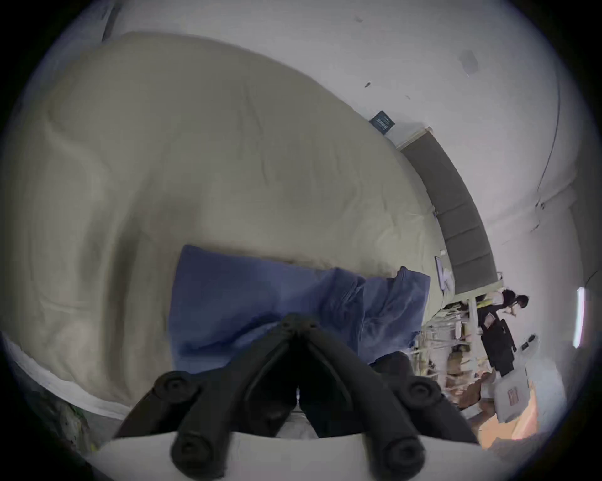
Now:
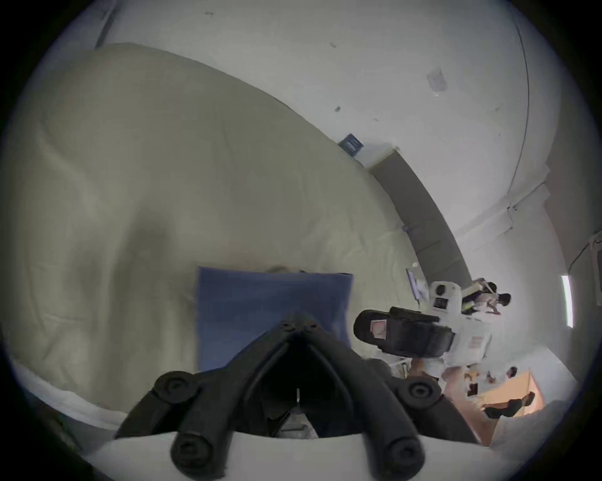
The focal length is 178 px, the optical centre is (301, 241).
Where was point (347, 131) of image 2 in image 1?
[378, 108]
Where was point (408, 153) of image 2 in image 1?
[440, 134]
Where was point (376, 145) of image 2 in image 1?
[408, 123]
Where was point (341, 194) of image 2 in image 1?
[374, 173]
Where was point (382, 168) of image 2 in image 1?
[414, 149]
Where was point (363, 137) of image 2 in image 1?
[395, 115]
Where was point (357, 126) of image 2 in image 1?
[388, 103]
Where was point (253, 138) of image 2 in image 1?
[280, 111]
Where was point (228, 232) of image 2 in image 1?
[254, 211]
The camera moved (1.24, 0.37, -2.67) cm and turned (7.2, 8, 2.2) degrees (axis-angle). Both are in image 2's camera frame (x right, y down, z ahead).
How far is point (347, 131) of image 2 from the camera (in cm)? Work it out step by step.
In image 1: (378, 108)
Lens distortion: too large to triangulate
Estimated depth ≈ 109.5 cm
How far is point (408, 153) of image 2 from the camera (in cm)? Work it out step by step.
In image 1: (440, 134)
Lens distortion: too large to triangulate
Estimated depth ≈ 132.2 cm
